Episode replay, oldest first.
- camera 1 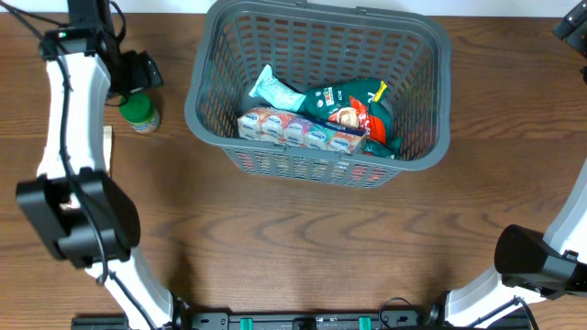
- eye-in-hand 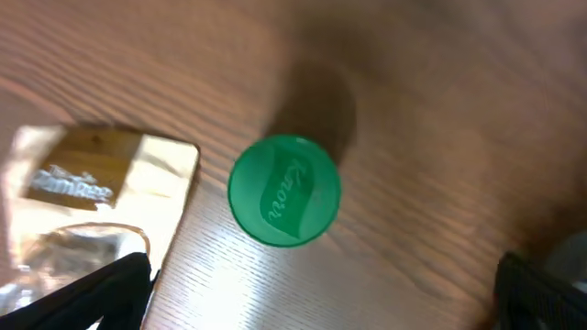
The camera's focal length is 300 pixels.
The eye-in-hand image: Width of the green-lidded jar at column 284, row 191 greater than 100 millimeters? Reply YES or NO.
NO

